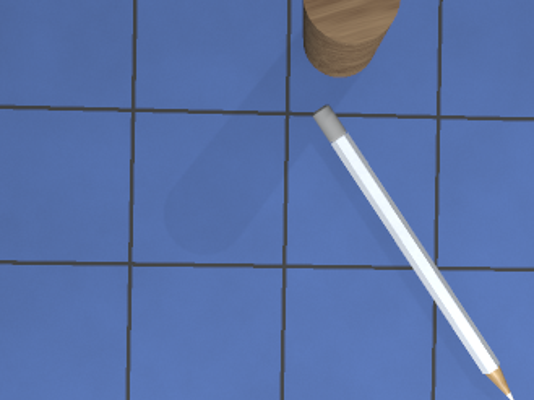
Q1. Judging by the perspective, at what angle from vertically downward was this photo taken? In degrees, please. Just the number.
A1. 3

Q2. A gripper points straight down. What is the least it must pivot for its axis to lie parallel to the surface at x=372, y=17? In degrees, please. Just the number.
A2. 90

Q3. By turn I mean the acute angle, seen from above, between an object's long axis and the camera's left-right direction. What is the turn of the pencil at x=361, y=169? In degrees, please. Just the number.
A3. 56

